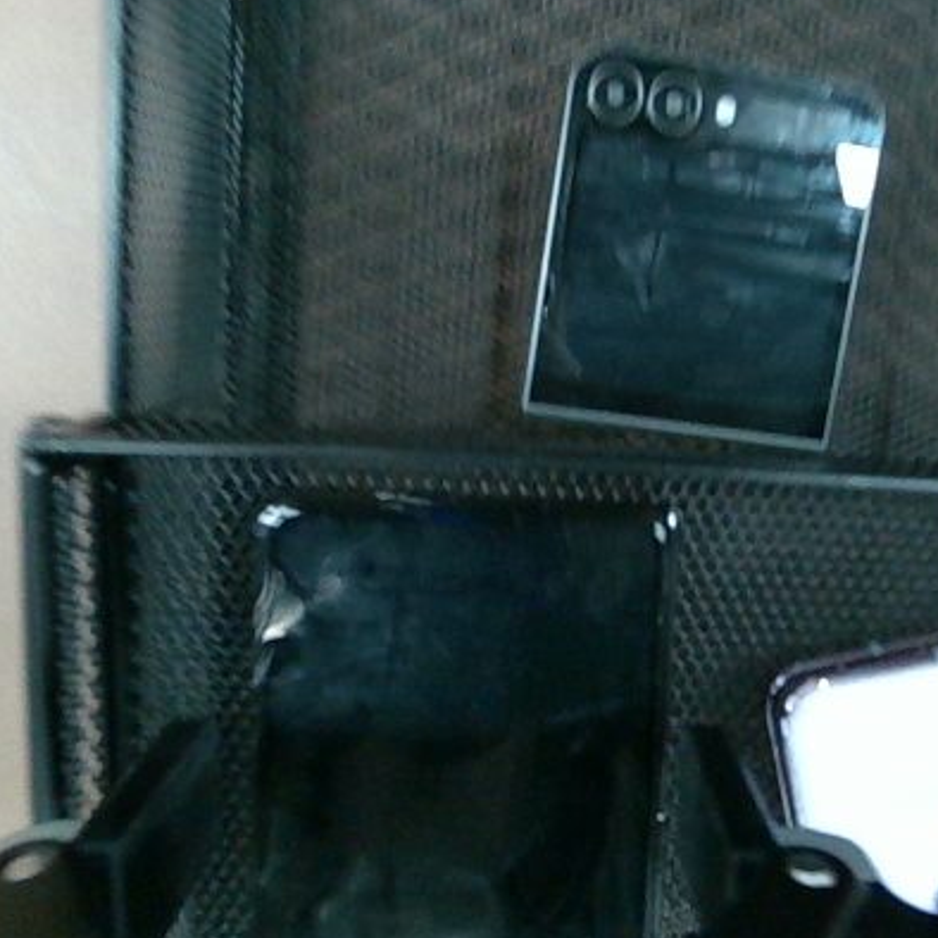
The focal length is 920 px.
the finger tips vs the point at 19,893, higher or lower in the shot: higher
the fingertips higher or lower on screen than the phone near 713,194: lower
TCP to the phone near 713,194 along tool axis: 5.4 centimeters
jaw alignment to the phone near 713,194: 5.5 centimeters to the right; 10.5 centimeters up
